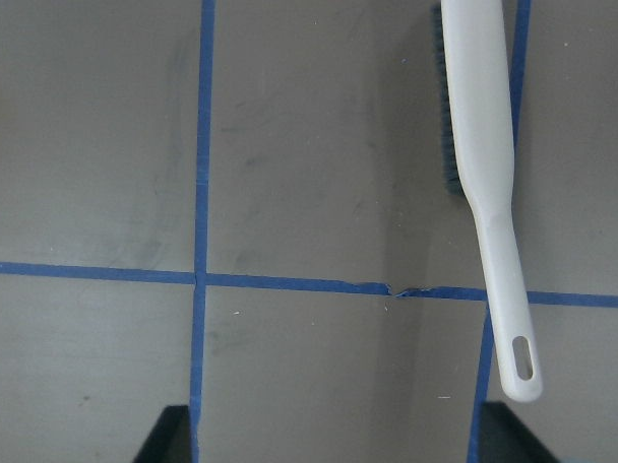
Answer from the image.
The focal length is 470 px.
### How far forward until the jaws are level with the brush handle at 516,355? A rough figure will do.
Approx. 14cm.

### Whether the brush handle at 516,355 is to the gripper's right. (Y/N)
Y

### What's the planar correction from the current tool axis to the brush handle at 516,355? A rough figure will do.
13cm right; 3cm down.

